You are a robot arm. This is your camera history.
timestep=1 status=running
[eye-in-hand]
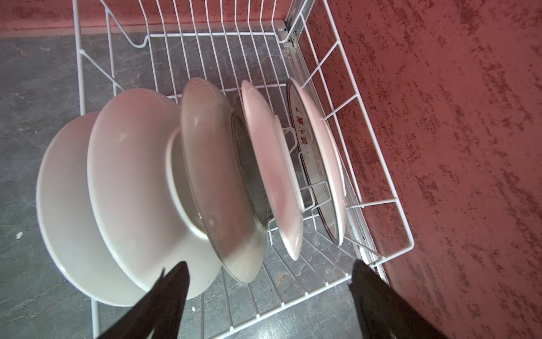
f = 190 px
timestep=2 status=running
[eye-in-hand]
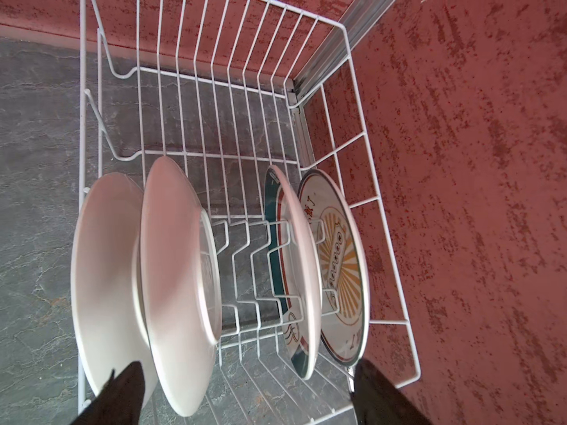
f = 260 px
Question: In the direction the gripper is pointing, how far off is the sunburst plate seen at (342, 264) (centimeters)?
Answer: Around 17.4 centimeters.

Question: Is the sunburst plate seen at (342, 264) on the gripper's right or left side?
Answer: Right.

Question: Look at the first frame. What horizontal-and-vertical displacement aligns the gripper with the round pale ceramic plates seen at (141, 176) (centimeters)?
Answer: 8.9 centimeters left; 1.9 centimeters up.

